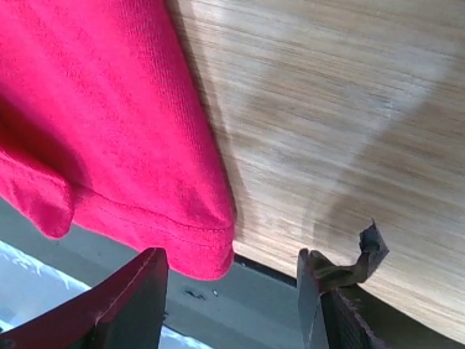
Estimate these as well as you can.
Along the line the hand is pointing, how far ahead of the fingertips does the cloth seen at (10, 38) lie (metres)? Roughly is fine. 0.04 metres
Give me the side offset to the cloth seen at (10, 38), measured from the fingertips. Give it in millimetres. Left: 64 millimetres
